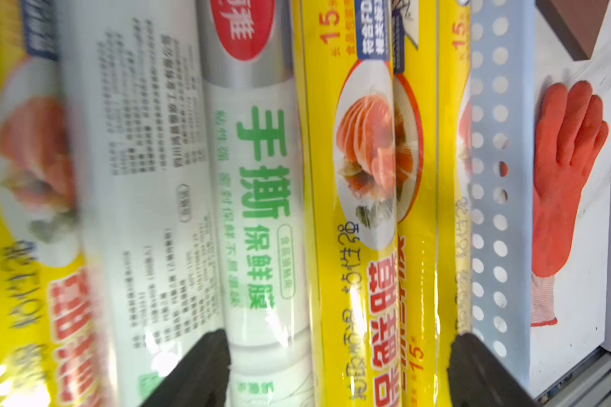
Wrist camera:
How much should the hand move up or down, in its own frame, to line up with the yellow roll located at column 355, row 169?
2.0 centimetres up
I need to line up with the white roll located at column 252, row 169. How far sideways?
3.9 centimetres left
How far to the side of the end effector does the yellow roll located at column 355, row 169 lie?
0.4 centimetres right
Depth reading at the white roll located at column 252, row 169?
15.0 centimetres
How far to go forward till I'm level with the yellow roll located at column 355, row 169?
5.8 centimetres
